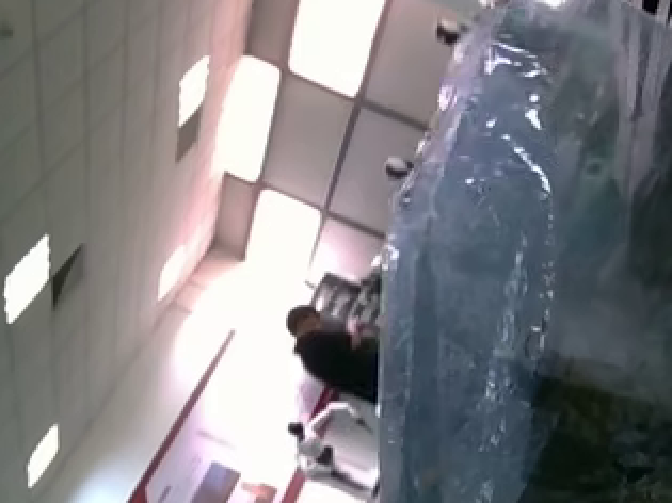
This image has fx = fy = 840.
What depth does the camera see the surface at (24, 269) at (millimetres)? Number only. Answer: 6272
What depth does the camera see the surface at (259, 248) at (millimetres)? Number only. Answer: 9946
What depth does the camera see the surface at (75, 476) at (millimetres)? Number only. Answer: 8403
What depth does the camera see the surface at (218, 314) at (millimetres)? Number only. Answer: 9467
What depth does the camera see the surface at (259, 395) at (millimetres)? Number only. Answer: 8933
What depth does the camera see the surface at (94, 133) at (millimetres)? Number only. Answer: 6500
